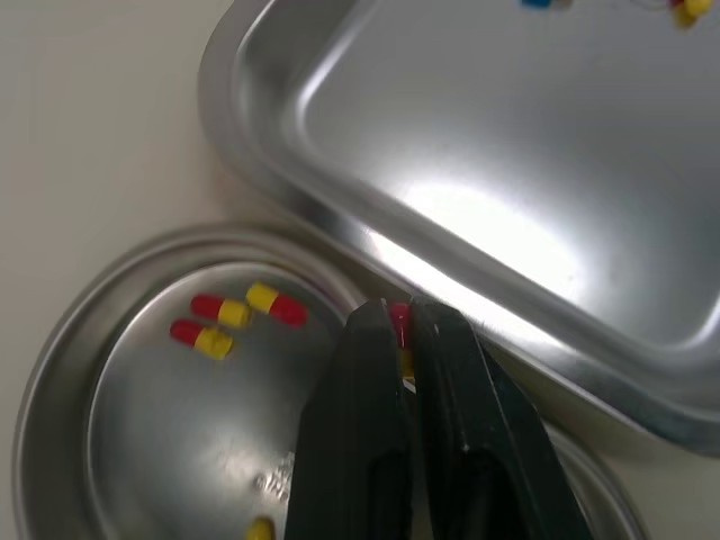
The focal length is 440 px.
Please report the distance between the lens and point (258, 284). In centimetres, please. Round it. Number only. 14
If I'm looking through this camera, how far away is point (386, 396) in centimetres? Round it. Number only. 6
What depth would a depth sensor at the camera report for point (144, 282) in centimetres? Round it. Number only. 14
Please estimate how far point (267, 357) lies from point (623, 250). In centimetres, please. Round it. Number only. 12
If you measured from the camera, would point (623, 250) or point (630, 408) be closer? point (630, 408)
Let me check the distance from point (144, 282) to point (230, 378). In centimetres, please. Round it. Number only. 4
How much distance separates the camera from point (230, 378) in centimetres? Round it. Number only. 14
